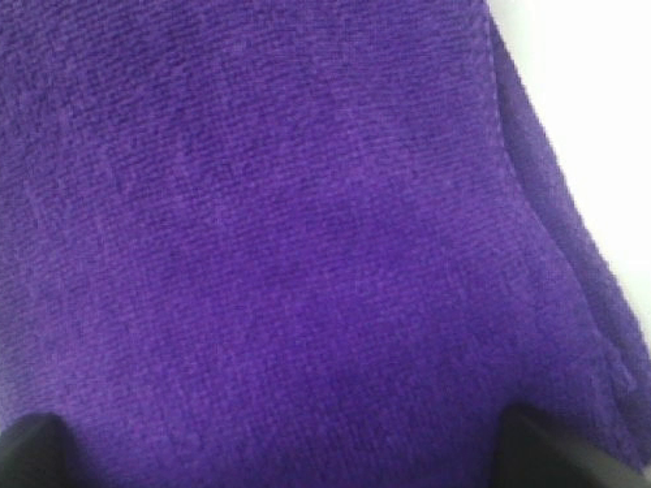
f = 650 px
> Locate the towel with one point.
(x=249, y=286)
